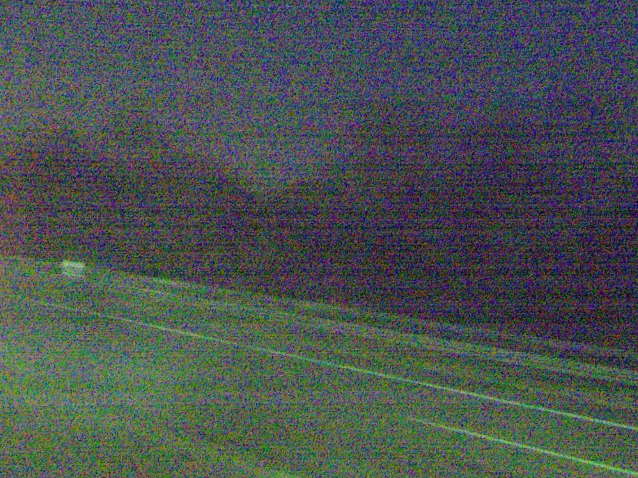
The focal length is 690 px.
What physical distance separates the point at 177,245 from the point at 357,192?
11.7 meters

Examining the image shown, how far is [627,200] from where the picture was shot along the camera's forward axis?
76.6 feet

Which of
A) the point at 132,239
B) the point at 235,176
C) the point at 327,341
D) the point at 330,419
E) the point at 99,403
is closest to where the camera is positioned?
the point at 99,403

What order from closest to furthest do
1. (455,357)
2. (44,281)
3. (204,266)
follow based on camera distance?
(455,357)
(44,281)
(204,266)

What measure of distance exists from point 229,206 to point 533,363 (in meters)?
21.3

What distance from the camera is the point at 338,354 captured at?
1851 cm

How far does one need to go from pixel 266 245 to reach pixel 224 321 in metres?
9.31

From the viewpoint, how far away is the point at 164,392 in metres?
8.73

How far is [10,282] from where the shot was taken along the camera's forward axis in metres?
30.0

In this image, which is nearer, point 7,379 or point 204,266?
point 7,379

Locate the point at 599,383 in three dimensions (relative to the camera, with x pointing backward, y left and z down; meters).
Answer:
(-14.65, -6.30, 3.10)

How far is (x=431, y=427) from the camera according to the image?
8526 millimetres

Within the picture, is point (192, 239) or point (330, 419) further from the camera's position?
point (192, 239)

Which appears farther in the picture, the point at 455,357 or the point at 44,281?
the point at 44,281

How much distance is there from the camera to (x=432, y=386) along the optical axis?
13.1 meters

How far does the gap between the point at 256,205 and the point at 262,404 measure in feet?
79.4

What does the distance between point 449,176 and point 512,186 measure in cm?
252

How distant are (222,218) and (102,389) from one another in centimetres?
2588

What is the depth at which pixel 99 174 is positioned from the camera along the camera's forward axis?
35.6 meters

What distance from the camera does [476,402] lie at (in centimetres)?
1131

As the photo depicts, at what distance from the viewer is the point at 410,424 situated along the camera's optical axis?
8.57 m

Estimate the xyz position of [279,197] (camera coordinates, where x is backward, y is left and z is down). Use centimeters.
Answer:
(-3472, 185, -191)

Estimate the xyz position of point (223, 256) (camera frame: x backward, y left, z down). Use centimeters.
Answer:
(-3061, 403, 75)
